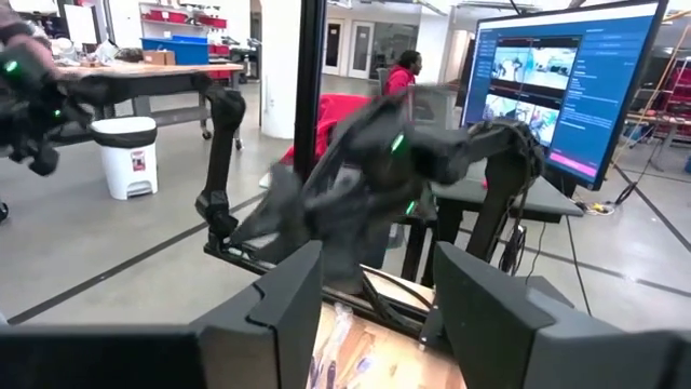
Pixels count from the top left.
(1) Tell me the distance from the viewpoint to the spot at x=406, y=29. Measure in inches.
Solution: It's 201.9 in away.
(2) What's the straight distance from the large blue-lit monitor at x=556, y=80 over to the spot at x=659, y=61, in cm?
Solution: 533.8 cm
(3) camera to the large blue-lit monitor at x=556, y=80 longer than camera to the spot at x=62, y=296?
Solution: nope
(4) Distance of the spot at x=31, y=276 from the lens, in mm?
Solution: Depth: 1876 mm.
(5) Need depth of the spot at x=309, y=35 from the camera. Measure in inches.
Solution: Roughly 23.7 in from the viewpoint.
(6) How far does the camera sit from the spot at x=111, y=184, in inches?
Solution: Estimated at 107.3 in.
